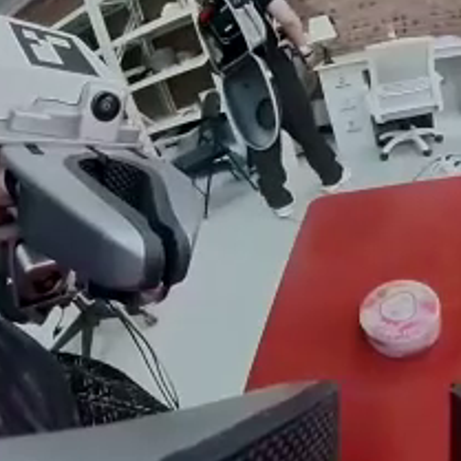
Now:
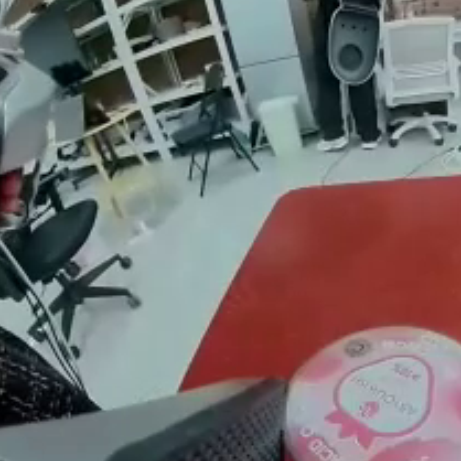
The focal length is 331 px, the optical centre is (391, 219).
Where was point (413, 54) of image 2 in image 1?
[397, 72]
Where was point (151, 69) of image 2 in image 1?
[146, 99]
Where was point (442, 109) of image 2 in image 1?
[427, 121]
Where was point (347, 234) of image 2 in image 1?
[366, 224]
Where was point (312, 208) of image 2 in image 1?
[336, 216]
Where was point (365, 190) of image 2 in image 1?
[374, 193]
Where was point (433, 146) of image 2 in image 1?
[422, 157]
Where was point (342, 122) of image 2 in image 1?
[334, 140]
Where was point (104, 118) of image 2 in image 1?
hidden
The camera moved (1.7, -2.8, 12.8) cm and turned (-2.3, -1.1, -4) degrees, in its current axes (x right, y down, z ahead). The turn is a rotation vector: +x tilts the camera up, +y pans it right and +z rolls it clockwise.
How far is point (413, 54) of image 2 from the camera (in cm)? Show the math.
Match in image 1: (397, 72)
Lens distortion: too large to triangulate
Depth ≈ 201.3 cm
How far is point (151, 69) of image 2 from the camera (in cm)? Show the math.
Match in image 1: (146, 99)
Lens distortion: too large to triangulate
Depth ≈ 272.6 cm
